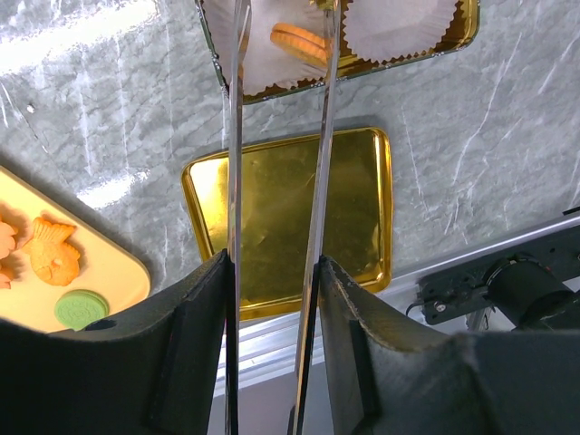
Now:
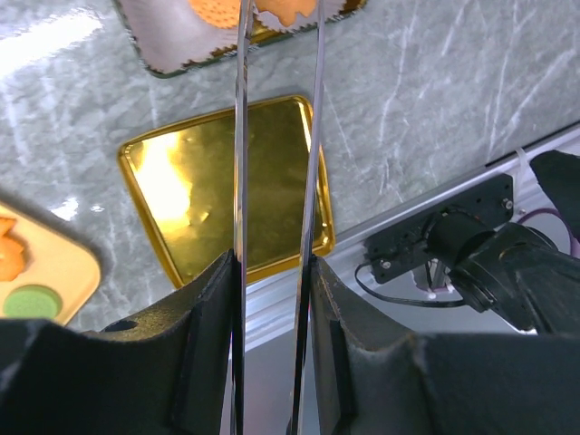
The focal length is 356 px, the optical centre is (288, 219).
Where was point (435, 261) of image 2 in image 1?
[495, 310]
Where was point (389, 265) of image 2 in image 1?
[443, 308]
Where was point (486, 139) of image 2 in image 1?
[571, 185]
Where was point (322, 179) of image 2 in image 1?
[387, 214]
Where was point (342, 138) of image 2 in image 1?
[413, 173]
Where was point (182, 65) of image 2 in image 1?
[265, 88]
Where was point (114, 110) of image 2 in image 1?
[184, 127]
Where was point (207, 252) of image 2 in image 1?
[257, 275]
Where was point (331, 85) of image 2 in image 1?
[411, 118]
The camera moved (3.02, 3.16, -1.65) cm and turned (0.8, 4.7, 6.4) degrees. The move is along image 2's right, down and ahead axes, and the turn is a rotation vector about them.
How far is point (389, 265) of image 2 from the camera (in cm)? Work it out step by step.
In image 1: (443, 308)
Lens distortion: small
With the camera's turn undone = (443, 308) rotated by (-0.8, -4.7, -6.4) degrees = (419, 295)
Parallax in x = 419 − 389 = 30 px
Pixels from centre = 419 − 288 = 131 px
Depth = (focal length × move right − pixels from centre × move ahead) ÷ parallax = (356 × 3.02 − 131 × (-1.65)) ÷ 30 = (1075.12 − (-216.15)) ÷ 30 = 1291.27 ÷ 30 = 43.0 cm
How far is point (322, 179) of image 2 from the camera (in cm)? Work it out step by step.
In image 1: (387, 214)
Lens distortion: small
With the camera's turn undone = (387, 214) rotated by (-0.8, -4.7, -6.4) degrees = (355, 210)
Parallax in x = 355 − 322 = 33 px
Pixels from centre = 355 − 288 = 67 px
Depth = (focal length × move right − pixels from centre × move ahead) ÷ parallax = (356 × 3.02 − 67 × (-1.65)) ÷ 33 = (1075.12 − (-110.55)) ÷ 33 = 1185.67 ÷ 33 = 35.9 cm
